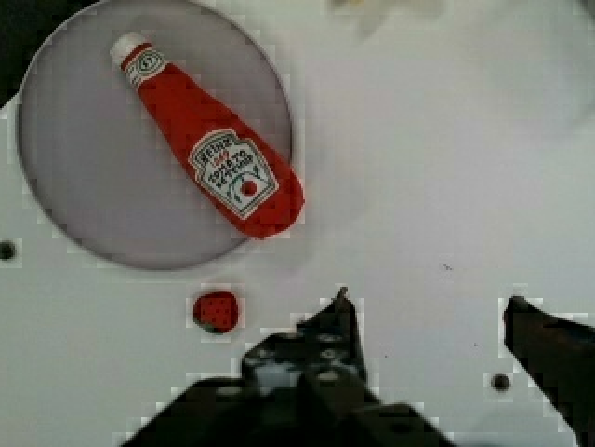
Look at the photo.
> quick q: the spot at pixel (224,300) under 40 inches from the cam? Return JSON.
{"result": true}
> Which is the far one, the spot at pixel (205,118) or the spot at pixel (417,395)? Return JSON.
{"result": "spot at pixel (417,395)"}
> Say how far the plate at pixel (86,187) is from the table at pixel (437,168). [inches] Return JSON.
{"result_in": 12.0}
